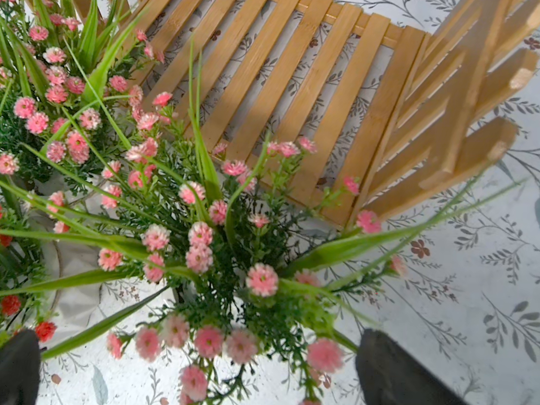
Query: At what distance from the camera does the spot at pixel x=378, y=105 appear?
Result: 32.7 cm
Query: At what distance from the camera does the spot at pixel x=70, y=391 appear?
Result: 24.3 cm
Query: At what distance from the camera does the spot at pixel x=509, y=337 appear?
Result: 30.3 cm
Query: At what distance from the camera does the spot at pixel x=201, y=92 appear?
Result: 30.6 cm
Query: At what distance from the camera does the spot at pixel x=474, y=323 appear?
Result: 30.3 cm
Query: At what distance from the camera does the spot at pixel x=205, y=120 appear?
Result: 31.2 cm
